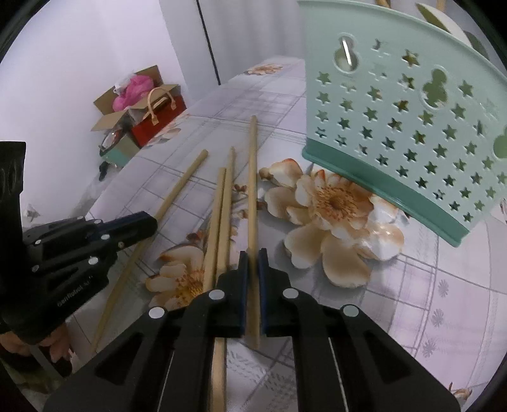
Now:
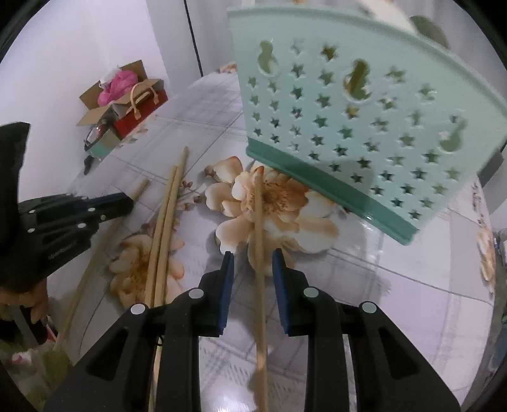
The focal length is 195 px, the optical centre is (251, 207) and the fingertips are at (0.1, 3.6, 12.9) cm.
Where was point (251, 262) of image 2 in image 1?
[328, 274]
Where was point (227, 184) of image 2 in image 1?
[288, 189]
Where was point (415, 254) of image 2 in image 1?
[462, 255]
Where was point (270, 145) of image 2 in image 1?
[334, 147]
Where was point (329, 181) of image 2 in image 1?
[394, 186]
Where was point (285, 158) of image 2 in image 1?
[350, 161]
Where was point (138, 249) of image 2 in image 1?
[185, 264]
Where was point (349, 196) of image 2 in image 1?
[412, 201]
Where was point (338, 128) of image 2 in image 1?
[412, 133]
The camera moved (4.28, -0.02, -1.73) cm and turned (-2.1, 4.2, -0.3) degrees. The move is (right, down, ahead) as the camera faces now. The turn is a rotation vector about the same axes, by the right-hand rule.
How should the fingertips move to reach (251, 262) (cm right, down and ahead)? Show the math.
In image 1: (328, 274)
Lens distortion: too large to triangulate
Estimated depth ≈ 14.2 cm
Right of the camera = (x − centre x) × depth / focal length = (251 − 251) × 14.2 / 195 = 0.0 cm
Down from the camera = (y − centre y) × depth / focal length = (262 − 207) × 14.2 / 195 = 4.0 cm
From the fingertips = (right, down, depth) − fingertips = (0.0, 4.0, 14.2) − (0.1, 3.6, 12.9) = (-0.1, 0.4, 1.3) cm
Would the fingertips close on that exact spot? maybe
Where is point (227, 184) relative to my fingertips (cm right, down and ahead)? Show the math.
In image 1: (288, 189)
Lens distortion: small
With the camera's turn undone = (288, 189) rotated by (2.1, -4.2, 0.3) degrees = (274, 182)
Parallax in x = 274 − 227 = 47 px
Pixels from centre = 274 − 251 = 23 px
Depth = (focal length × move right − pixels from centre × move ahead) / parallax = (195 × 4.28 − 23 × (-1.73)) / 47 = (834.6 − (-39.79)) / 47 = 874.39 / 47 = 18.6 cm
Right of the camera = (x − centre x) × depth / focal length = (227 − 251) × 18.6 / 195 = -2.3 cm
Down from the camera = (y − centre y) × depth / focal length = (184 − 207) × 18.6 / 195 = -2.2 cm
From the fingertips = (right, down, depth) − fingertips = (-2.3, -2.2, 18.6) − (0.1, 3.6, 12.9) = (-2.4, -5.8, 5.7) cm
Would the fingertips close on that exact spot? no
